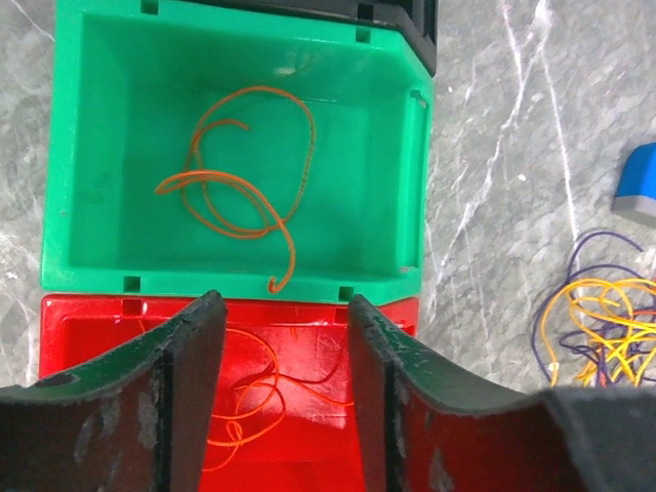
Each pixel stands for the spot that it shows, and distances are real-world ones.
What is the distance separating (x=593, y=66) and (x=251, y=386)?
0.31m

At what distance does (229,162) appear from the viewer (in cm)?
25.4

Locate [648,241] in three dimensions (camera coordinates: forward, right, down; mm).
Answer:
(324, 226, -3)

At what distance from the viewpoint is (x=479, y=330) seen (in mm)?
297

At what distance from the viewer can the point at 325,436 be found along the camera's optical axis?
273mm

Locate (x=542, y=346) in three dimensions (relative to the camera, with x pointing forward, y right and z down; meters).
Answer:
(0.308, 0.146, 0.069)

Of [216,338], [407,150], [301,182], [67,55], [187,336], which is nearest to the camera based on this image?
[187,336]

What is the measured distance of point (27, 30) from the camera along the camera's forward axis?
231 millimetres

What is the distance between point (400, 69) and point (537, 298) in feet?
0.61

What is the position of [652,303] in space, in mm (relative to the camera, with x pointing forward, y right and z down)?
(325, 231, 41)

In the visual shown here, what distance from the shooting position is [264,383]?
0.26 meters

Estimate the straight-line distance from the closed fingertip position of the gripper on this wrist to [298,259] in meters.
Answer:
0.12

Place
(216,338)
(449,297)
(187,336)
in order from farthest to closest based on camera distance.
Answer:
(449,297)
(216,338)
(187,336)

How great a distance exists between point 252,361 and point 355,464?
0.295ft

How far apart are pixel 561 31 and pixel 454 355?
0.23 meters

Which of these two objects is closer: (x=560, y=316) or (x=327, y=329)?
(x=327, y=329)

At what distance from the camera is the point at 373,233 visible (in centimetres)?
26.2

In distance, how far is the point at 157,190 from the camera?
24.5 centimetres

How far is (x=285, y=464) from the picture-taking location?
0.868ft

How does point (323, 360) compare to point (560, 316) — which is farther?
point (560, 316)

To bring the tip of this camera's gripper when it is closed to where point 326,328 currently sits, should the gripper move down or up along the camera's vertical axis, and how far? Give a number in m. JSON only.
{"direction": "down", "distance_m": 0.032}

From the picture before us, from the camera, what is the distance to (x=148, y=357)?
8.6 cm

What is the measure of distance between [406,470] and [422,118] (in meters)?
0.21

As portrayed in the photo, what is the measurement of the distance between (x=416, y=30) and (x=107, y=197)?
0.553ft

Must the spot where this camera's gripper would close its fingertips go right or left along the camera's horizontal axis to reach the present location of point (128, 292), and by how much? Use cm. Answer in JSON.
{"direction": "left", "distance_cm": 6.6}

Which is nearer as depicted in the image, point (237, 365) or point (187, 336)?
point (187, 336)

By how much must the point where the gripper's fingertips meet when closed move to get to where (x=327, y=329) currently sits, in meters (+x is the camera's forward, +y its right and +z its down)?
(0.123, 0.014, 0.033)
